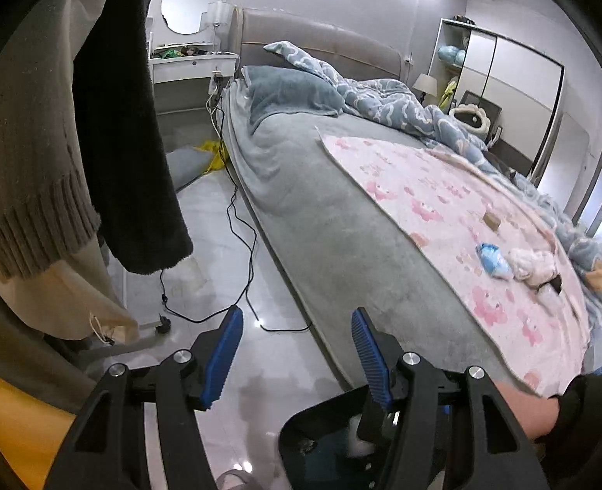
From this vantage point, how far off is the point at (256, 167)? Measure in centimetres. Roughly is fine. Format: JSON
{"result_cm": 79}
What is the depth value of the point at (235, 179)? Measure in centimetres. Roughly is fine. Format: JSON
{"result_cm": 117}
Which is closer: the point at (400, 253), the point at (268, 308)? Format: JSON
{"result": "point at (400, 253)"}
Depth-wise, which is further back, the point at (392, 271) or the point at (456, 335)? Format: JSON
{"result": "point at (392, 271)"}
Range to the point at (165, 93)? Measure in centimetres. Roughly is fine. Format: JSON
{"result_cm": 106}
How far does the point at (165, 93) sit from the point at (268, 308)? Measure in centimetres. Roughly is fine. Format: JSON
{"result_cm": 138}
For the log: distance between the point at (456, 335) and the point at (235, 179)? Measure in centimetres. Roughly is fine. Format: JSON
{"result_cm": 116}
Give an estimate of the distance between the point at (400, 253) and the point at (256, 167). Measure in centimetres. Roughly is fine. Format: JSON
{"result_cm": 61}
